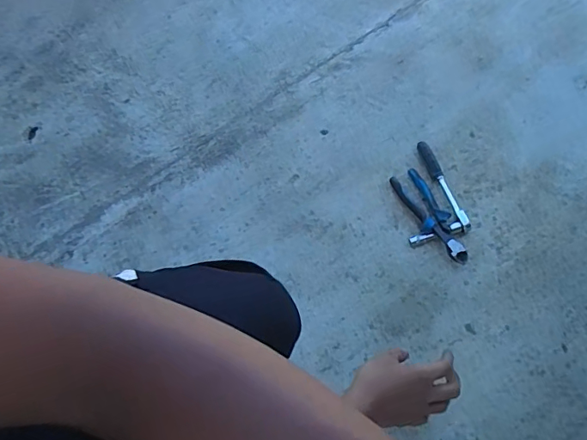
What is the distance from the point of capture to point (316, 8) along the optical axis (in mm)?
1116

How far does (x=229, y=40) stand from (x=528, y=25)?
0.676 m

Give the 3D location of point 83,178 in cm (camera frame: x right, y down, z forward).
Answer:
(-41.1, -8.2, 93.6)

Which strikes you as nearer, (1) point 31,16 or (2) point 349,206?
(2) point 349,206

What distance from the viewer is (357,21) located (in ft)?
3.625

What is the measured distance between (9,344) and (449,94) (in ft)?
3.126

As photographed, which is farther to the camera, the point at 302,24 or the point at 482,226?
the point at 302,24

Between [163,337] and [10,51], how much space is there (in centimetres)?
115.1

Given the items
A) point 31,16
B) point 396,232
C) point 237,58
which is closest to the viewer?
point 396,232

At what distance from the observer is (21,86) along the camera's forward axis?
106.6cm

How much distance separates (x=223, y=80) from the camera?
1030 mm

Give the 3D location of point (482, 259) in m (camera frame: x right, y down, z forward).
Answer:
(0.321, 0.068, 0.809)

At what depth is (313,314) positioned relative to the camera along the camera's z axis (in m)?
0.806

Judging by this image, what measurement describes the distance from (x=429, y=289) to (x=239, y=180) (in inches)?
15.76

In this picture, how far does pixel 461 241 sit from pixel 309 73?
481mm

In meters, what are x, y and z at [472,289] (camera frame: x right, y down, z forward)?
(0.297, 0.115, 0.791)

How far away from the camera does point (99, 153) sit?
95.8 centimetres

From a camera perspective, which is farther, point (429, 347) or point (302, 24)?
point (302, 24)

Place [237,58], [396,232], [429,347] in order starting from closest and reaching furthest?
[429,347], [396,232], [237,58]

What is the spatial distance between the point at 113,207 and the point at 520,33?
0.944m

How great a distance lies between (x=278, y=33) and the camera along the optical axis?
3.614 feet

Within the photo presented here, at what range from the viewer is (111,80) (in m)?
1.052

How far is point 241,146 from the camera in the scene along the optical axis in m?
0.949
